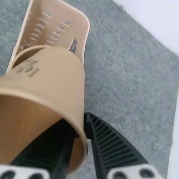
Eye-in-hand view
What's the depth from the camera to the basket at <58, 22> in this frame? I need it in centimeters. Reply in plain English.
The basket at <58, 22> has a depth from the camera of 24.5 centimeters.
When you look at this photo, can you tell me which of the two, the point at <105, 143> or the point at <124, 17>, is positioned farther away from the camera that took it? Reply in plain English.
Given the point at <105, 143> and the point at <124, 17>, the farther one from the lens is the point at <124, 17>.
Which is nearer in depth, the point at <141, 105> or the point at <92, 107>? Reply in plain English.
Looking at the point at <141, 105> and the point at <92, 107>, the camera sits closer to the point at <92, 107>.
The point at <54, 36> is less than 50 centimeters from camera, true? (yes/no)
Yes.
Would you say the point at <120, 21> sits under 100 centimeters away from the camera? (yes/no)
Yes.
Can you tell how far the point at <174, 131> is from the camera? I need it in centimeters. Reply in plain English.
In this image, the depth of the point at <174, 131> is roughly 52.2 centimeters.
